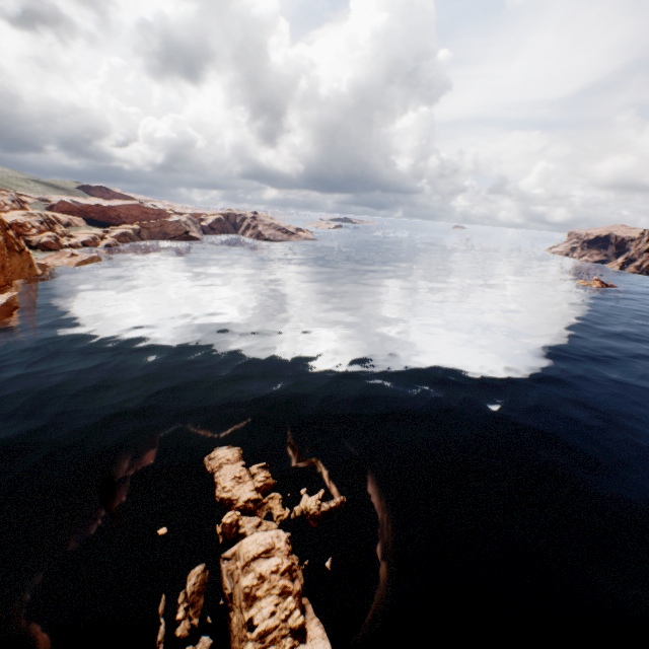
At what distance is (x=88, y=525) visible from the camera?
17.5m

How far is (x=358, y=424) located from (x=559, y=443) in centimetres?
1628

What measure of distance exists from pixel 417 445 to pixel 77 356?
35478 mm

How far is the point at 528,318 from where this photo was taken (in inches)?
2263

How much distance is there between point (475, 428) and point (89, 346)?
4120cm

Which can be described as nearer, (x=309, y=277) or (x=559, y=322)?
(x=559, y=322)

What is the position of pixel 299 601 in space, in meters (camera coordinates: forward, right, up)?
(13.93, -1.07, -11.91)

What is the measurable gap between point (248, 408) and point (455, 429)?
695 inches

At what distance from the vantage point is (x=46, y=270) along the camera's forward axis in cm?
6800

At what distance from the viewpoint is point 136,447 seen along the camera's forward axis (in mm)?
23000

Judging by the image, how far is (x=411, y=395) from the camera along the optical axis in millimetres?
31578

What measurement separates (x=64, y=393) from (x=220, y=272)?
51610mm

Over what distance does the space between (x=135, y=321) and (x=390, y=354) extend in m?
34.8

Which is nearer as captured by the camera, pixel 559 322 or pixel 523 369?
pixel 523 369

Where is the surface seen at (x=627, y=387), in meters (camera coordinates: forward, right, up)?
(35.91, 33.49, -7.01)

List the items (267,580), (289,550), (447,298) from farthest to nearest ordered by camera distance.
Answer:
(447,298) → (289,550) → (267,580)

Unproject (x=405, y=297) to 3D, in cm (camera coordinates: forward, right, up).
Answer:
(6569, 1632, 544)

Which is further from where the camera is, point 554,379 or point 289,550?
point 554,379

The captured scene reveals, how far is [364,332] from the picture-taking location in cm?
4659

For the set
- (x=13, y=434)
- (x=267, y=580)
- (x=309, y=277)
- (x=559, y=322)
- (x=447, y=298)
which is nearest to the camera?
(x=267, y=580)

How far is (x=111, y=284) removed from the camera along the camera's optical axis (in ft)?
201

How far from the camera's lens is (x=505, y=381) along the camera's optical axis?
35406 millimetres

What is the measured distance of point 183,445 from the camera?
2347 cm
